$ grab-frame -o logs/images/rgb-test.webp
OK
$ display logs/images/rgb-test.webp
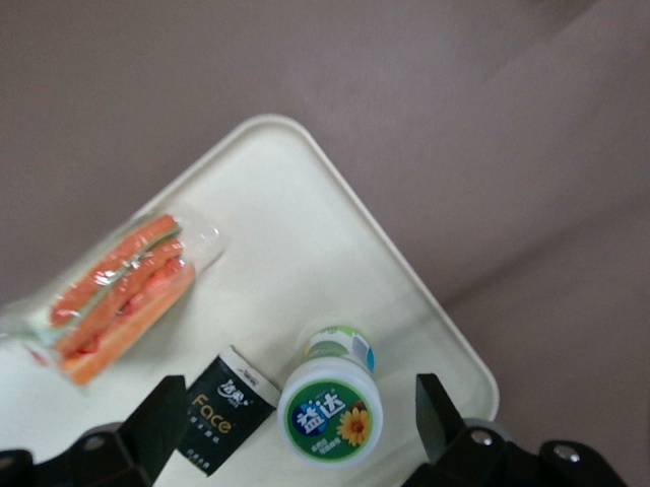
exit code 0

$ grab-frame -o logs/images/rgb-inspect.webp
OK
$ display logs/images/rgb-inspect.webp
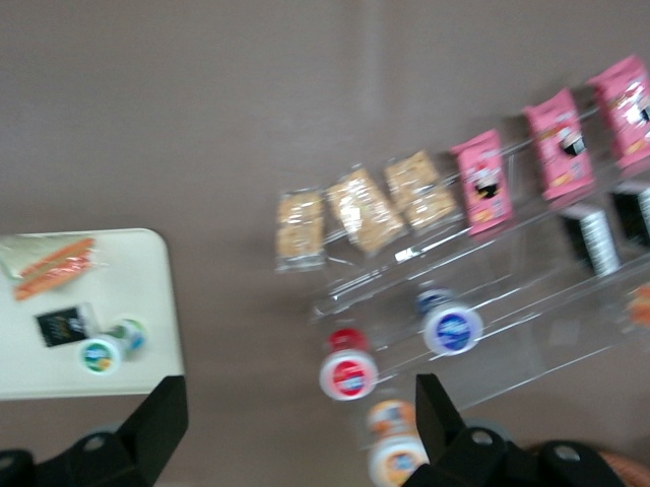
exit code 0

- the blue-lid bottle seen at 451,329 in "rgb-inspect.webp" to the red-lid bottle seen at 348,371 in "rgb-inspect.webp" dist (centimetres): 12.0
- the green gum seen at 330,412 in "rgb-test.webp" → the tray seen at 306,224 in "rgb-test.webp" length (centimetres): 12.8
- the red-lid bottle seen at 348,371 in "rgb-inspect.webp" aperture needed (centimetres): 5.7
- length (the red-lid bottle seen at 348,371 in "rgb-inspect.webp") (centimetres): 8.9
